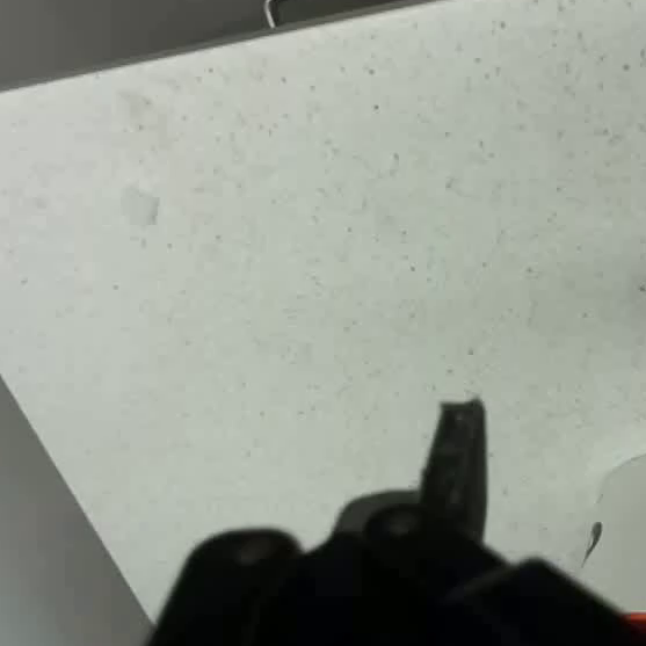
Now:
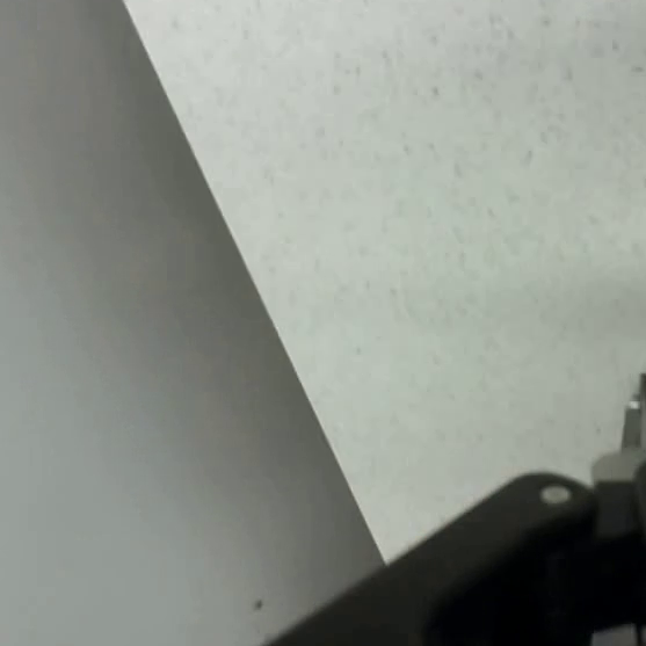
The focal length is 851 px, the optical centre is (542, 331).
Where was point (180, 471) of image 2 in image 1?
[41, 645]
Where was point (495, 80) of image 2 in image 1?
[220, 410]
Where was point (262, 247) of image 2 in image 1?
[91, 495]
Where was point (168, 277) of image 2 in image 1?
[34, 504]
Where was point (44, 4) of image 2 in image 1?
out of view
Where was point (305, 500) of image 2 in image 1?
out of view
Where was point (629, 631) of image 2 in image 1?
on the gripper
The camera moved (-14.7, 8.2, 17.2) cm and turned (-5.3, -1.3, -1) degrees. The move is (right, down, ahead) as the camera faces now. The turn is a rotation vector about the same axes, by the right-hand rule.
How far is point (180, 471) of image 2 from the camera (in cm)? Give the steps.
Match in image 1: (41, 645)
Lens distortion: small
With the camera's turn undone = (41, 645) rotated by (5.3, 1.3, 1) degrees = (76, 547)
Disparity in x = 76 - 180 = -104 px
Pixels from centre = 76 - 542 = -466 px
Depth = (focal length * move right - pixels from centre * move ahead) / disparity = (851 * (-14.7) - (-466) * 17.2) / (-104) = (-12509.7 - (-8015.2)) / (-104) = -4494.5 / (-104) = 43.2 cm
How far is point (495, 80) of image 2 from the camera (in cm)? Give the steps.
Match in image 1: (220, 410)
Lens distortion: small
With the camera's turn undone = (220, 410) rotated by (5.3, 1.3, 1) degrees = (242, 325)
Disparity in x = 242 - 495 = -253 px
Pixels from centre = 242 - 542 = -300 px
Depth = (focal length * move right - pixels from centre * move ahead) / disparity = (851 * (-14.7) - (-300) * 17.2) / (-253) = (-12509.7 - (-5160)) / (-253) = -7349.7 / (-253) = 29.1 cm
